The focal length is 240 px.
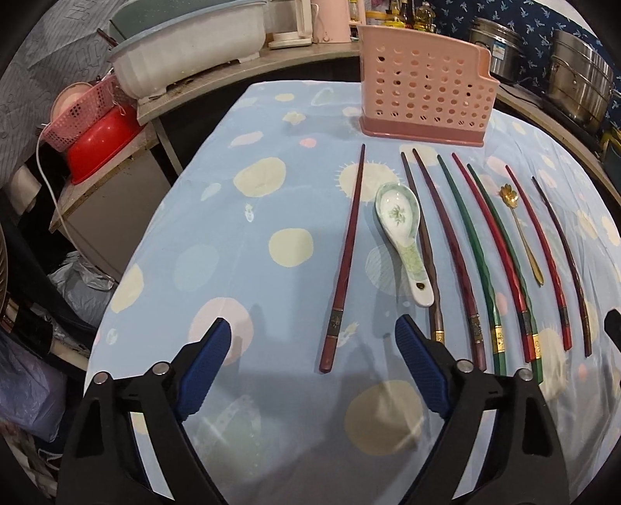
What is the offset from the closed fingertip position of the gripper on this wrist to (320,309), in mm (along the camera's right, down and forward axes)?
(6, 2, 19)

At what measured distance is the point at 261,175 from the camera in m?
0.227

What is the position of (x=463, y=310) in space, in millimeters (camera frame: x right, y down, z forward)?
(106, 41, 138)

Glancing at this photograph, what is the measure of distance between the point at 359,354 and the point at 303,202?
13.2cm

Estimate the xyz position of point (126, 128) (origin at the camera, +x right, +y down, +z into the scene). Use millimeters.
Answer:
(-474, -318, 416)

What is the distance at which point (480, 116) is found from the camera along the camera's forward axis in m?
0.218

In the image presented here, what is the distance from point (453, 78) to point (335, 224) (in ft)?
0.755

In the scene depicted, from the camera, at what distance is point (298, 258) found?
0.172 meters

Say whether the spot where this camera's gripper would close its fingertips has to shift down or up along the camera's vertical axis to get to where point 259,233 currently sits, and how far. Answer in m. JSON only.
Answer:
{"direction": "up", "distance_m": 0.050}

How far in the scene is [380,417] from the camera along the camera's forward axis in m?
0.106

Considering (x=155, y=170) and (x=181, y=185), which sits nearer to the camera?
(x=181, y=185)

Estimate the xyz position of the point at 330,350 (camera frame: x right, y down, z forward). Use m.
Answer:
(0.012, 0.058, 0.133)

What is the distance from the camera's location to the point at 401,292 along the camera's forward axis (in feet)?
0.498

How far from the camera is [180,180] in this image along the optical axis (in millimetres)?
244

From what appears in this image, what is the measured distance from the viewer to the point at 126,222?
0.467 metres

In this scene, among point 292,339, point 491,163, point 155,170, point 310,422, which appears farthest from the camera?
point 155,170

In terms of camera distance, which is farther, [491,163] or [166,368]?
[491,163]

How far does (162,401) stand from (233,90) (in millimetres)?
549

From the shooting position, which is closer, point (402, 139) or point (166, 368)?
point (166, 368)

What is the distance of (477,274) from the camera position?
151mm

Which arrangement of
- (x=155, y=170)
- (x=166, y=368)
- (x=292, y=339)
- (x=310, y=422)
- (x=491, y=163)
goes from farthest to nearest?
(x=155, y=170) > (x=491, y=163) > (x=292, y=339) > (x=310, y=422) > (x=166, y=368)

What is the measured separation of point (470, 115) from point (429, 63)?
0.306 feet

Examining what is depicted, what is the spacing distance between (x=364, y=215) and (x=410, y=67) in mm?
185

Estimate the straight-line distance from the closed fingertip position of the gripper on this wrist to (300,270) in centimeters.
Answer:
4.3

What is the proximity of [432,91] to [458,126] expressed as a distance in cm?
6.4

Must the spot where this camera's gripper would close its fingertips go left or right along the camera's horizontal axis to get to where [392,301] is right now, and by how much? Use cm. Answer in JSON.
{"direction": "right", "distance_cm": 5.4}

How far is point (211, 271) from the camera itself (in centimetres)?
16.9
